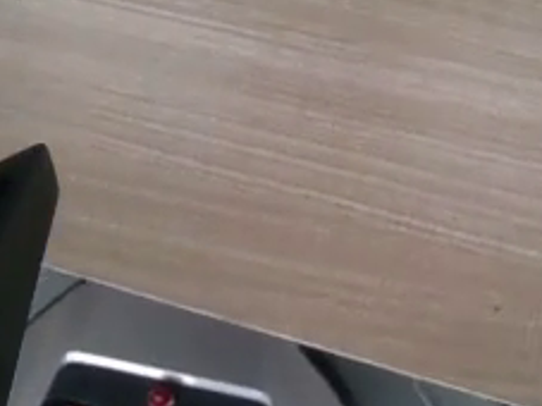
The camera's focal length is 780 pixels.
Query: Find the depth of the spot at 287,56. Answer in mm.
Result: Roughly 368 millimetres from the viewpoint.
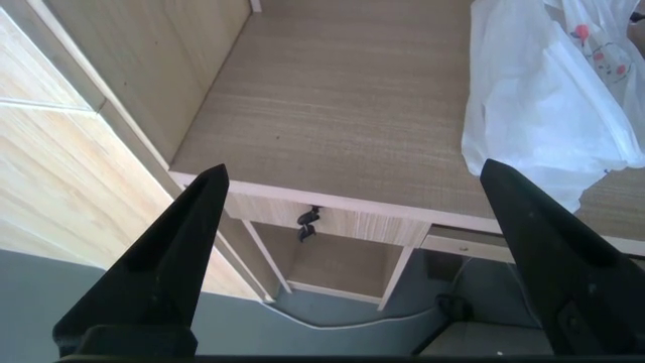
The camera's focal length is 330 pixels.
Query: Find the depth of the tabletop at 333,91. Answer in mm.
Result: Roughly 443 millimetres from the viewpoint.
